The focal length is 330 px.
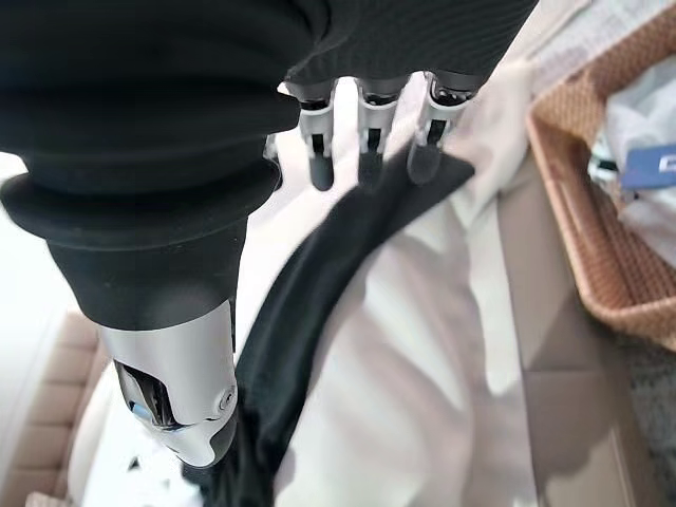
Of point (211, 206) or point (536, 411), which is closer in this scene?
point (211, 206)

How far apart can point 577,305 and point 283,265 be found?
313mm

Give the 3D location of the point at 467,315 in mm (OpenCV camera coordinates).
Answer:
(157, 51, 371)

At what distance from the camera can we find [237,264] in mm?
75

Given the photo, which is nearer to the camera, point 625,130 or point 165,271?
point 165,271

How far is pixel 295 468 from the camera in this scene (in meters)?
0.30

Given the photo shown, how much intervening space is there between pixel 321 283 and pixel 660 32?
431 millimetres

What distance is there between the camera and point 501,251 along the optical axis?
397 millimetres

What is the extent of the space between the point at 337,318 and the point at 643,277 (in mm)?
326

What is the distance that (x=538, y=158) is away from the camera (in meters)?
0.40

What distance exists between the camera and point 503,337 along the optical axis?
0.36 meters

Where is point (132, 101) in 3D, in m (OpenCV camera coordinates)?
(-0.027, -0.023, 0.047)

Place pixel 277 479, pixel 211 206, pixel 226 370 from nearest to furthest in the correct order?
pixel 211 206, pixel 226 370, pixel 277 479

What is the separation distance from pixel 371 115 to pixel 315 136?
0.03 metres

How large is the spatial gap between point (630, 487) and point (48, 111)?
428 millimetres

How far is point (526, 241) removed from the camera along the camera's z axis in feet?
1.28

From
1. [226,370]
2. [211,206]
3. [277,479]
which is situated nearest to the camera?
[211,206]

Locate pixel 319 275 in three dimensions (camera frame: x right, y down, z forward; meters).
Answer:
(-0.005, 0.007, 0.351)

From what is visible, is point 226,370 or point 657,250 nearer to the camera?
point 226,370

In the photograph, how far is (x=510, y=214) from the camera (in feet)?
1.35

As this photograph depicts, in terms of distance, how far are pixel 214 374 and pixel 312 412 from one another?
0.828 feet

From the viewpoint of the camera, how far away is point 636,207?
13.66 inches

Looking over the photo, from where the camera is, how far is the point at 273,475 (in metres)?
0.30
